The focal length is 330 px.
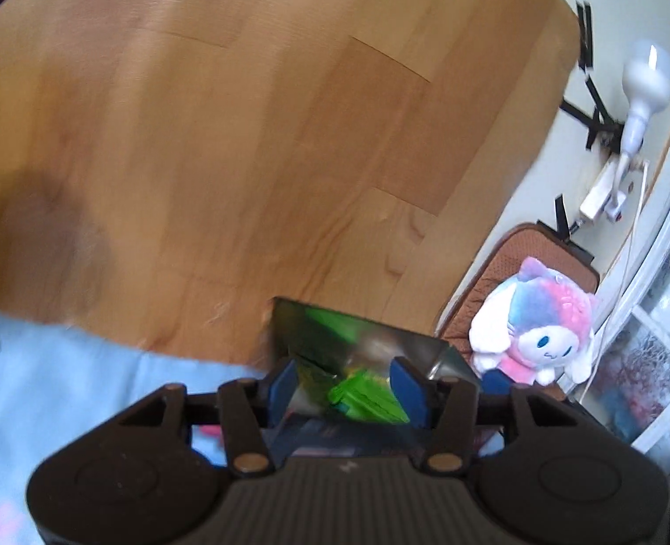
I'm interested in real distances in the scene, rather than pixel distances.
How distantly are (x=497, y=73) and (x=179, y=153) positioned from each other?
1.030 ft

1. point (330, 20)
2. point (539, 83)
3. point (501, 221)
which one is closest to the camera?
point (330, 20)

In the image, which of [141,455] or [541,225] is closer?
[141,455]

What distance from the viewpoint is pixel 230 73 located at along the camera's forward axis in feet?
0.72

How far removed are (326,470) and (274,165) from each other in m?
0.26

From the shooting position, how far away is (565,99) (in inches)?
11.65

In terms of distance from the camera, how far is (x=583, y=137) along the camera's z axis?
0.33 m

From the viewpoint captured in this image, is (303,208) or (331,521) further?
(303,208)

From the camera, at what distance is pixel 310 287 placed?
350 millimetres

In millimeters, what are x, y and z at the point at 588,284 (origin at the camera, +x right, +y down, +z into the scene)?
(467, 17, 472)

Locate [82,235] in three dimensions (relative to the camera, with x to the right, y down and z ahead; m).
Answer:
(-0.236, -0.038, 0.237)

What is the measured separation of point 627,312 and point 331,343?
0.66 meters

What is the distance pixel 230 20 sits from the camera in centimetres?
19.3

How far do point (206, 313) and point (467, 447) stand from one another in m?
0.28

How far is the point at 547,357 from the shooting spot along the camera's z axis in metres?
0.33

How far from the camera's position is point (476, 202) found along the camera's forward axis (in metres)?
0.35

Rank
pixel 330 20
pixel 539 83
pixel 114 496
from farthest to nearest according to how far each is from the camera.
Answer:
pixel 539 83 > pixel 330 20 > pixel 114 496

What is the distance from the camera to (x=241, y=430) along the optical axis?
0.07 metres

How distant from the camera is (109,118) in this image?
207 mm

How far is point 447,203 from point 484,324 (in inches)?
5.72

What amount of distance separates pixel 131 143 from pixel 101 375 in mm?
192

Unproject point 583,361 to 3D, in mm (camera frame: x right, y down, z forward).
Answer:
(349, 121, 351)

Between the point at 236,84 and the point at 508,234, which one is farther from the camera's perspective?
the point at 508,234
